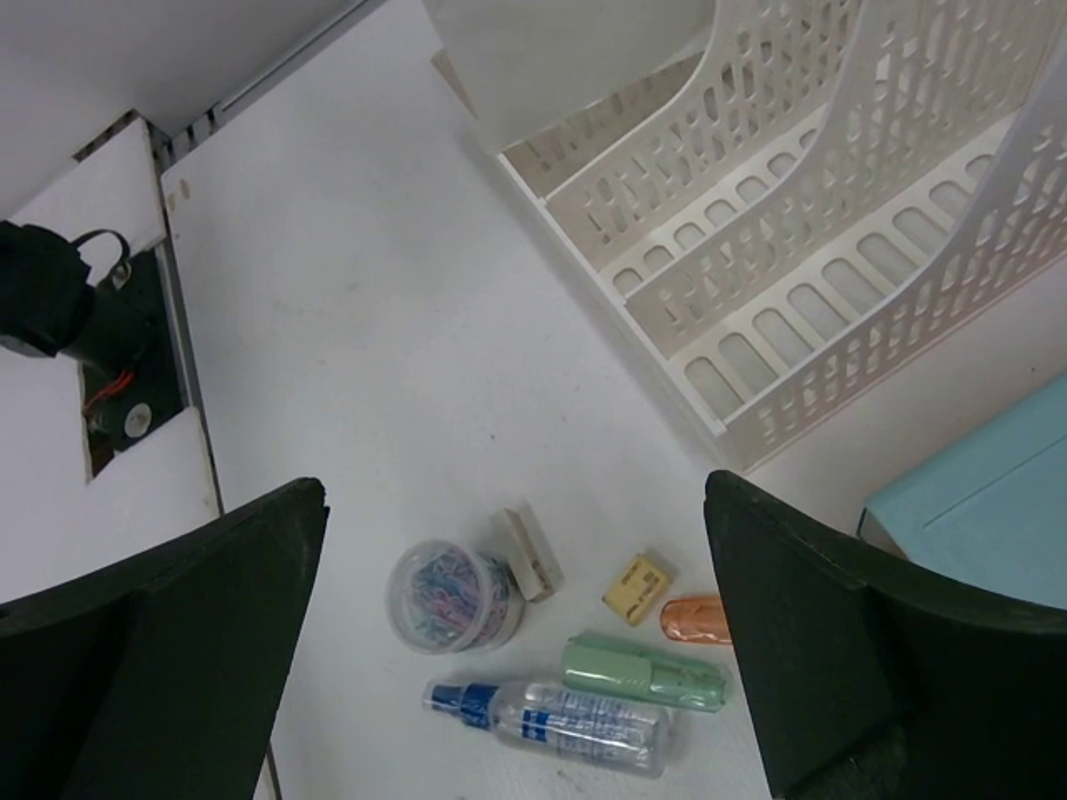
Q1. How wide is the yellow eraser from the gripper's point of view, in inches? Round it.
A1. 1 in

